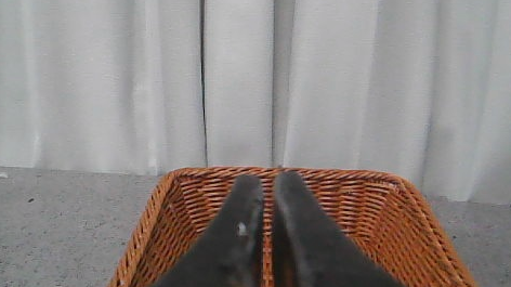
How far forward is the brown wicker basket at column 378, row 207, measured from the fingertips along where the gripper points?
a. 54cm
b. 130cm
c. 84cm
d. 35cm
d

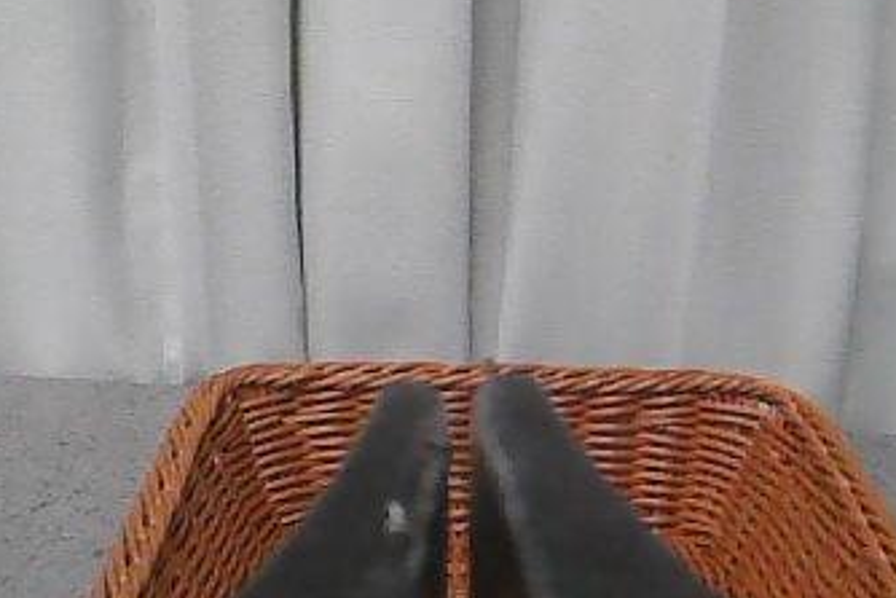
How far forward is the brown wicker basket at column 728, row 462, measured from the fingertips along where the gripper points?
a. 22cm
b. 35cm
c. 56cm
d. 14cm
b

